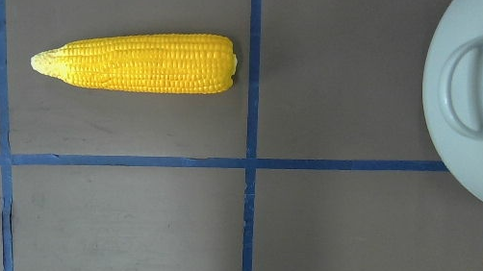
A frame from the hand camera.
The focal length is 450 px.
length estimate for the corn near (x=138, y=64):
18.3 cm
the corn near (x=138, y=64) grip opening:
4.7 cm
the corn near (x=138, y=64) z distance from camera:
37.6 cm
